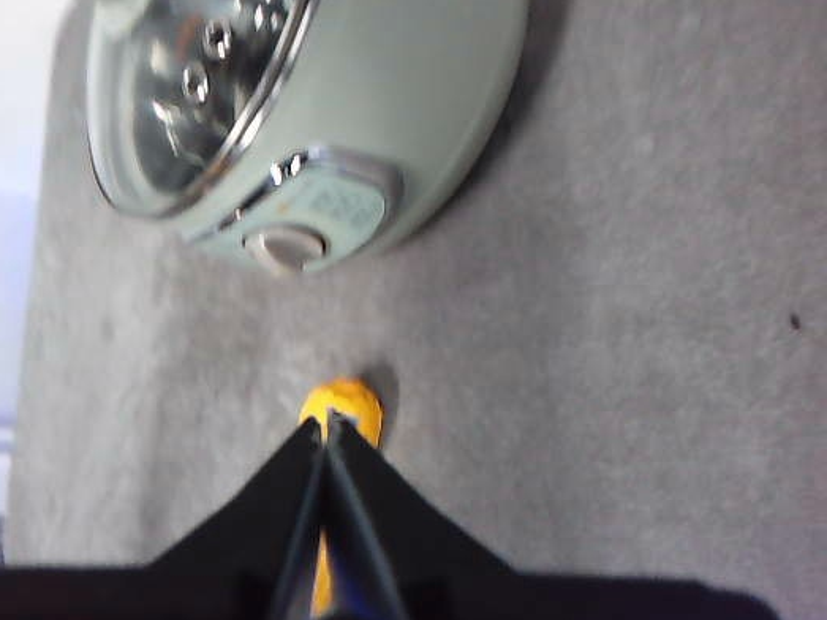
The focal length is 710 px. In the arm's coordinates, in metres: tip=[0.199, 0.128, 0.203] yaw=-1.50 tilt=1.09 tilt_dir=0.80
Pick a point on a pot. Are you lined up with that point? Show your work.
Pot: pixel (434, 76)
Going straight down, the gripper lands at: (767, 496)
Gap right in the picture ≈ -0.070 m
Gap up in the picture ≈ 0.175 m
Picture right, in the arm's axes = (cos(yaw), sin(yaw)) = (cos(-1.50), sin(-1.50)) = (0.071, -0.997)
Picture up, in the arm's axes = (-sin(yaw), cos(yaw)) = (0.997, 0.071)
Move = gap right × picture right + gap up × picture up = -0.070 × (0.071, -0.997) + 0.175 × (0.997, 0.071) = (0.170, 0.082) m
Target = tip + move = (0.199, 0.128) + (0.170, 0.082) = (0.369, 0.210) m
Distance to move = √(0.170² + 0.082²) = 0.189 m
Lined up (within 0.02 m)? 0.189 ≥ 0.02, so no
